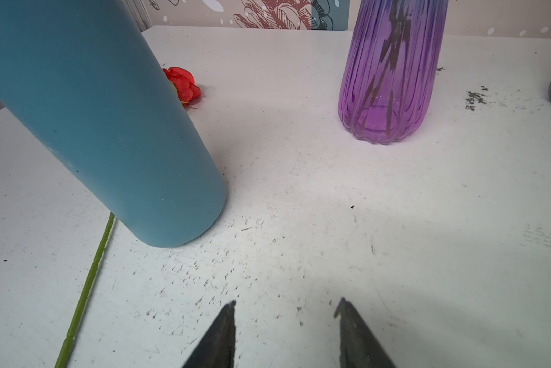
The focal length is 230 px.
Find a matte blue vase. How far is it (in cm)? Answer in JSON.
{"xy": [53, 47], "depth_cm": 11.0}
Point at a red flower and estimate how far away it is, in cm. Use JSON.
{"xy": [180, 77], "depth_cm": 36.9}
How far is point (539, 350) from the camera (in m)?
0.154
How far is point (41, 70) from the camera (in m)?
0.112
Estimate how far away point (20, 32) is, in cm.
10.2
